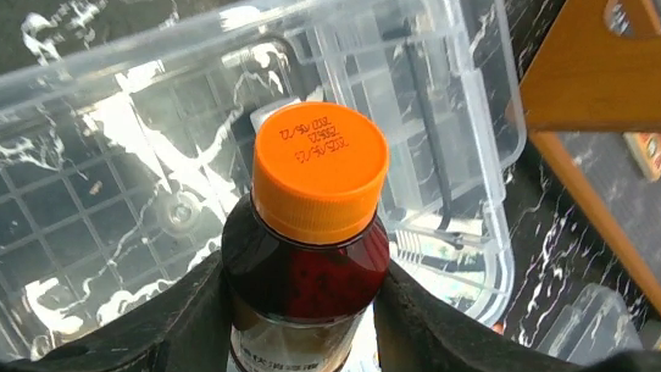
Prompt: Sweeping your gaze down the frame from its upper edge, which would you notice first, the orange cap seen at x=320, y=153 or the bottle seen at x=303, y=239?
Response: The orange cap

Prompt: With y measured downward from the top of the image, whose center has the lower y number, the bottle seen at x=303, y=239 or the orange cap seen at x=320, y=153?
Response: The orange cap

